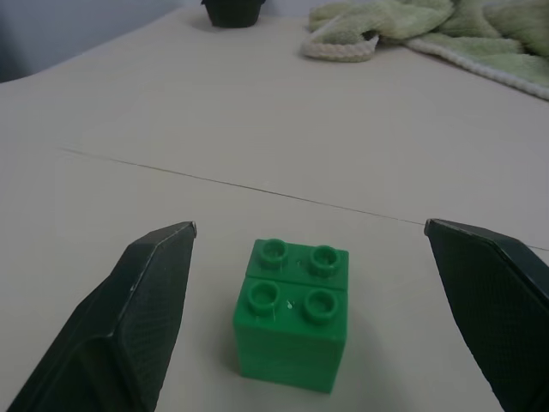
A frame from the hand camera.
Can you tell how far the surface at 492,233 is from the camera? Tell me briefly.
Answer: 77 millimetres or so.
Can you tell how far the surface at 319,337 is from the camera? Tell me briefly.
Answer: 92 millimetres or so.
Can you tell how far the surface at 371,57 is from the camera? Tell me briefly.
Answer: 361 millimetres or so.
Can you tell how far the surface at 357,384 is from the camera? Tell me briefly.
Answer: 112 millimetres or so.
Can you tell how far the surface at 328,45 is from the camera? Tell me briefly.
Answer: 363 millimetres or so.
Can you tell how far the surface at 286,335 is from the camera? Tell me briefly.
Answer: 94 millimetres or so.
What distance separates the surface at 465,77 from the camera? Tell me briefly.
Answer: 330 millimetres from the camera.
